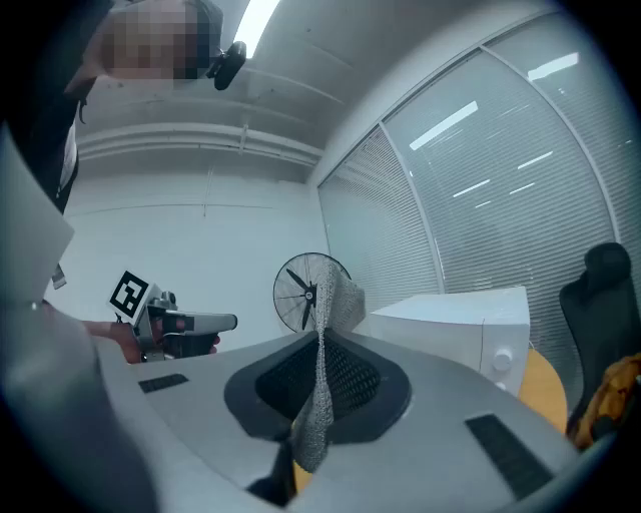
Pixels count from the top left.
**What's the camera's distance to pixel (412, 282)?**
0.954 m

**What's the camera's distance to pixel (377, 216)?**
1.186 m

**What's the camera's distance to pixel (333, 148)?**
1.573 m

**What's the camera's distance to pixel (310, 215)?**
1.904 m

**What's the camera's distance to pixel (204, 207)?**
1.350 m

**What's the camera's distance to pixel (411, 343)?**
0.341 m

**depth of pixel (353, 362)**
0.072 m

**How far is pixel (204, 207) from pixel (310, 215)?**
1.246 m

